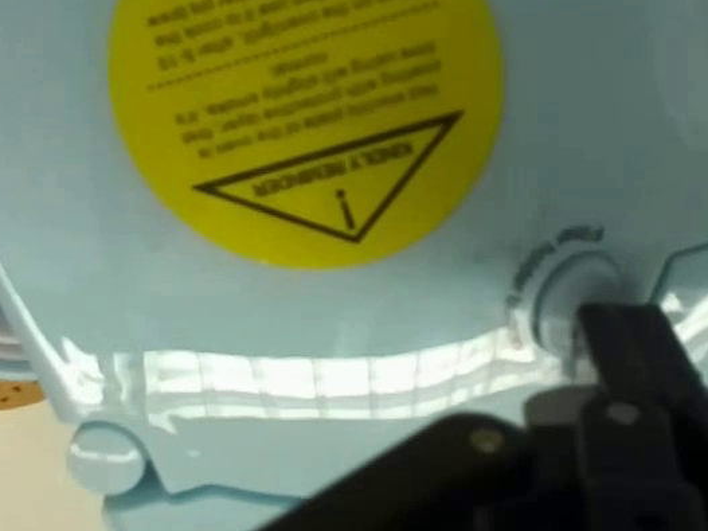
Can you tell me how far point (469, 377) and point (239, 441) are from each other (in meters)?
0.044

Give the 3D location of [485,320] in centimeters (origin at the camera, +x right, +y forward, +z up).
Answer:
(2.4, 17.5, -1.0)

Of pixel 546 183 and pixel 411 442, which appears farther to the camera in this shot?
pixel 546 183

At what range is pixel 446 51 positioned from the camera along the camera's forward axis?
0.517 ft

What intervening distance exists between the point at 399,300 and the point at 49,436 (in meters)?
0.315

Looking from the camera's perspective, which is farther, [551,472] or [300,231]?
[300,231]

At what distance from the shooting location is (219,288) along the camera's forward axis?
0.175m

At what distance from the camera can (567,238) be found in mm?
169

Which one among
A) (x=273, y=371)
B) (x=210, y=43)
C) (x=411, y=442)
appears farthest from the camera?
(x=273, y=371)

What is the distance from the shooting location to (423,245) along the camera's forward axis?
0.170 m

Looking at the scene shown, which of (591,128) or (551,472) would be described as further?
(591,128)

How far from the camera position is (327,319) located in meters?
0.175

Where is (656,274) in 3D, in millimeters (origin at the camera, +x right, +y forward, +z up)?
(54, 172, -2)

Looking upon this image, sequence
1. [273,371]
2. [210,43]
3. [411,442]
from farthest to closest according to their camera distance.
1. [273,371]
2. [210,43]
3. [411,442]

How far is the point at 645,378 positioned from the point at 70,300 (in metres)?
0.100

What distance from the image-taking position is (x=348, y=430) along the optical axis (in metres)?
0.184

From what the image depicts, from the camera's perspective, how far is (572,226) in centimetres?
16.8

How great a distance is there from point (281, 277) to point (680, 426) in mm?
75

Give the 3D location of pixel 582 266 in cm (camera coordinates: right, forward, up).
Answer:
(4.0, 16.9, 0.0)

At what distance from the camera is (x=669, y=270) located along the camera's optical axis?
0.171 meters

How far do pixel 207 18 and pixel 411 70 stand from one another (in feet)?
0.110

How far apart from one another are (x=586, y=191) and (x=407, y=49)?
0.128 ft

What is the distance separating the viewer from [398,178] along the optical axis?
16.5cm
